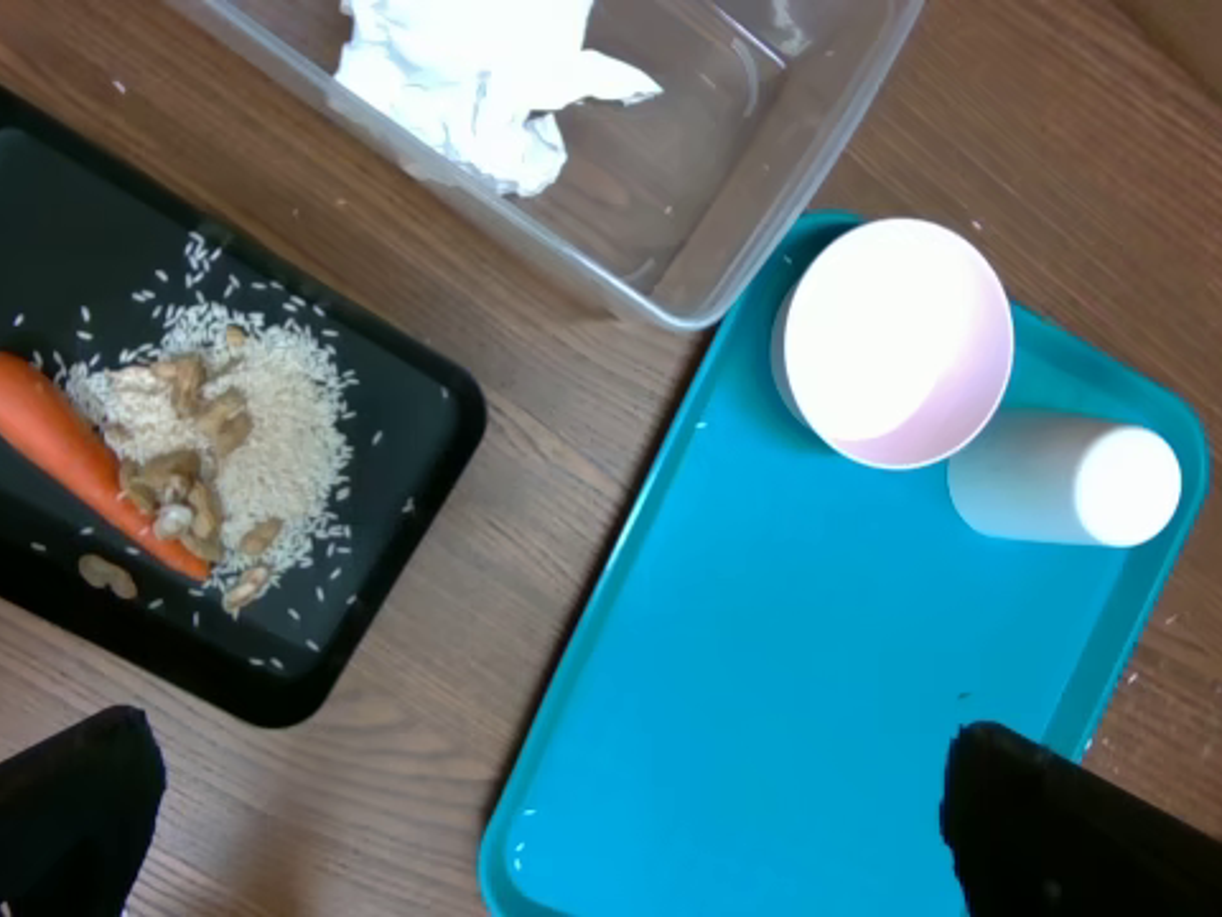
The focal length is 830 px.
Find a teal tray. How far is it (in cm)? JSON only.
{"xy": [815, 625], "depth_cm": 45.3}
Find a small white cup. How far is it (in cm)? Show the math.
Position in the image: (1065, 480)
Edges: (1058, 541), (1070, 416)
Apparent span = √((1070 − 1058)² + (541 − 416)²) = 126 px
Real span ≈ 6.1 cm
Distance from the camera = focal length × real span ÷ apparent span = 830 × 6.1 ÷ 126 = 40.2 cm
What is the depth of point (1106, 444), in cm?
37.7
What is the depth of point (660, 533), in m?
0.435
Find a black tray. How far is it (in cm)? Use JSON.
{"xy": [1, 225], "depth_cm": 37.0}
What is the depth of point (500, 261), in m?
0.411
